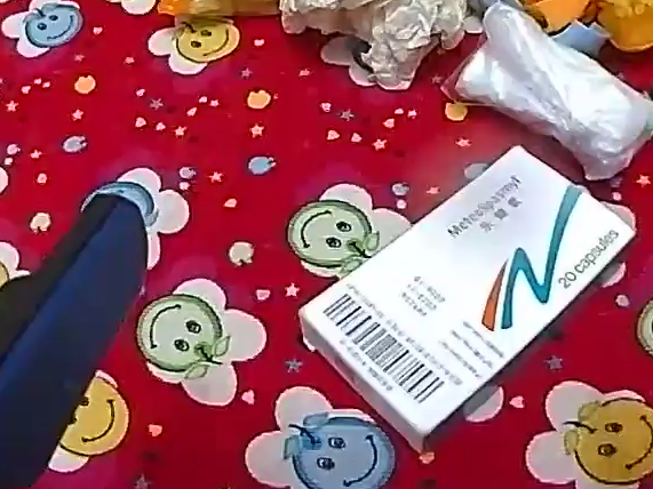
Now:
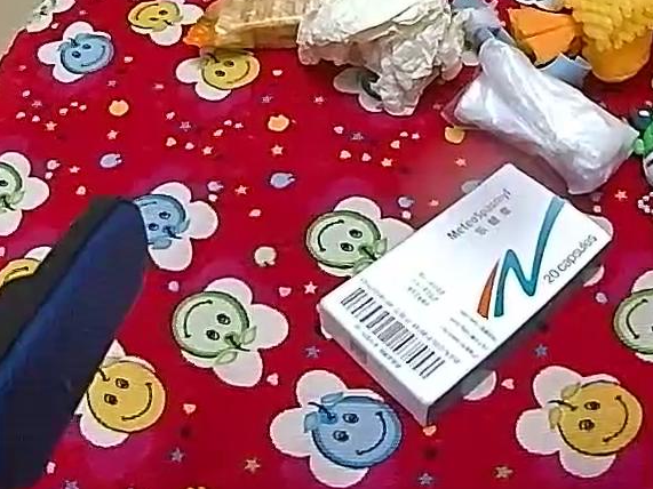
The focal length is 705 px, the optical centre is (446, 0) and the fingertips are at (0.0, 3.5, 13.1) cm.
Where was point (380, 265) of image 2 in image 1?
[371, 267]
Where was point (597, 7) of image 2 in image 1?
out of view
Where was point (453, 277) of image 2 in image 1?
[454, 282]
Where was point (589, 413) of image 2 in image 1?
[610, 435]
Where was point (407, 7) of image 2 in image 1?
out of view
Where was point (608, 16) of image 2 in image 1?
out of view
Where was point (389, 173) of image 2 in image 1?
[382, 156]
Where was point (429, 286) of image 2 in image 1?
[426, 292]
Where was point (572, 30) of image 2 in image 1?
out of view
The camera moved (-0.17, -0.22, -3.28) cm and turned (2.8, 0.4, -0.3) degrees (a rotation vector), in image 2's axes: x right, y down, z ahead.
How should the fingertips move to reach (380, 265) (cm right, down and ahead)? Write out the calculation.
Match in image 1: (371, 267)
Lens distortion: significant, but it mostly cancels in the depth
With the camera's turn undone = (371, 267) rotated by (-2.8, -0.4, 0.3) degrees = (363, 307)
Disparity in y = 307 - 265 = 42 px
Pixels from centre = 307 - 0 = 307 px
Depth = (focal length × move down - pixels from centre × move ahead) / disparity = (705 × (-0.22) - 307 × (-3.28)) / 42 = (-155.1 - (-1006.96)) / 42 = 851.86 / 42 = 20.3 cm
Right of the camera ≈ -2.0 cm
Down from the camera ≈ 8.1 cm
From the fingertips = (right, down, depth) - fingertips = (-2.0, 8.1, 20.3) - (0.0, 3.5, 13.1) = (-2.0, 4.6, 7.2) cm
Between the fingers? no
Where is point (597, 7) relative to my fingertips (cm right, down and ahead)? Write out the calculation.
Match in image 1: out of view, so can't triangulate
Estimated depth ≈ 29.5 cm
Right of the camera = (x - centre x) × depth / focal length = (597 - 446) × 29.5 / 705 = 6.3 cm
Down from the camera = (y - centre y) × depth / focal length = (7 - 0) × 29.5 / 705 = 0.3 cm
From the fingertips = (right, down, depth) - fingertips = (6.3, 0.3, 29.5) - (0.0, 3.5, 13.1) = (6.3, -3.2, 16.4) cm
Between the fingers? no
